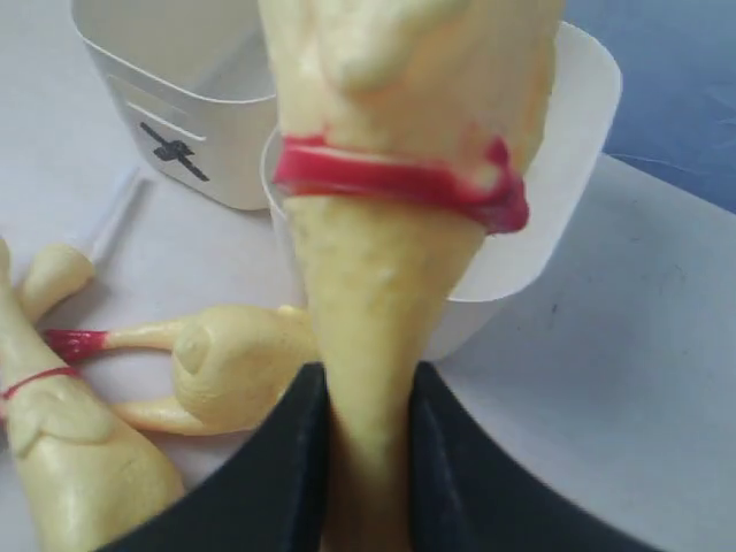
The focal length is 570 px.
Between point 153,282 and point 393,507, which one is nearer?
point 393,507

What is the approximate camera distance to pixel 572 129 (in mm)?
410

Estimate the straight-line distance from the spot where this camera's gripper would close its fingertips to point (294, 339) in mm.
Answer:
251

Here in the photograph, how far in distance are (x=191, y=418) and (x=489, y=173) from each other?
328mm

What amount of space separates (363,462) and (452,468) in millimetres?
24

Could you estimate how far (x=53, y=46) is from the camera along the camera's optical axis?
557mm

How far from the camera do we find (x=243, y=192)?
1.467 feet

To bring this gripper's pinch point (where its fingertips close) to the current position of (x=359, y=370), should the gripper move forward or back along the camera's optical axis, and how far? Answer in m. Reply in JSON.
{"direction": "back", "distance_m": 0.024}

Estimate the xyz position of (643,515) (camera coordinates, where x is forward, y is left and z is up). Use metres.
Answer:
(0.393, -0.191, -0.182)

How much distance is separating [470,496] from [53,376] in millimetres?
340

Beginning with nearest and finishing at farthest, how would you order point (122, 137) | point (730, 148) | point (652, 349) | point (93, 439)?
point (93, 439) < point (652, 349) < point (122, 137) < point (730, 148)

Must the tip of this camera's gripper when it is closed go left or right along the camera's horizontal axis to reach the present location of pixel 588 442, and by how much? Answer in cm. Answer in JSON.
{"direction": "right", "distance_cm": 15.9}

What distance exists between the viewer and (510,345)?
1.457 feet

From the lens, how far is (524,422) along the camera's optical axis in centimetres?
41.6

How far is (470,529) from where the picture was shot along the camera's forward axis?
0.06 meters

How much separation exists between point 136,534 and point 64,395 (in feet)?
1.02

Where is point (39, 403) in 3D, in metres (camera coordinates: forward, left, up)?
(0.322, 0.184, -0.085)

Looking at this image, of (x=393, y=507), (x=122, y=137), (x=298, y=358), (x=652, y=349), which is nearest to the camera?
(x=393, y=507)

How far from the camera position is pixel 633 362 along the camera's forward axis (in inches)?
17.59

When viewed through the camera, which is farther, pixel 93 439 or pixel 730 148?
pixel 730 148

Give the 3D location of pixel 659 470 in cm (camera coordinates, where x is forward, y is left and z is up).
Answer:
(40.8, -20.9, -15.7)

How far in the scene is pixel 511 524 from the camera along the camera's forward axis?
0.06 metres

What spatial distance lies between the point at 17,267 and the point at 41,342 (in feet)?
0.33

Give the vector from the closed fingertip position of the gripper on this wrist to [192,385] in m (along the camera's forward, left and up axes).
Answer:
(0.225, 0.107, -0.048)

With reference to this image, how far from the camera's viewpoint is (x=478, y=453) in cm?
8.0

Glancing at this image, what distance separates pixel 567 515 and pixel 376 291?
1.65 inches
